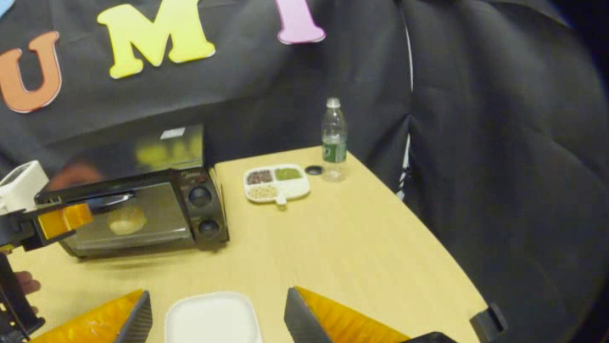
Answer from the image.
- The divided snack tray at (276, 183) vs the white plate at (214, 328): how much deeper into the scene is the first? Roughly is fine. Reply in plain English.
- The gap is 34 cm.
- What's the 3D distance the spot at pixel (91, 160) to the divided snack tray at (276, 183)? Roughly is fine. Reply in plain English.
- That's roughly 43 cm.
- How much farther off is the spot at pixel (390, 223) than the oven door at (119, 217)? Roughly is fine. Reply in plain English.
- Depth difference is 15 cm.
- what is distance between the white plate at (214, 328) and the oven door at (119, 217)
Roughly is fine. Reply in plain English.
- roughly 28 cm
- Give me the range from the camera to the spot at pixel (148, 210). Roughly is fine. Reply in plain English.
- The spot at pixel (148, 210) sits about 40 cm away.
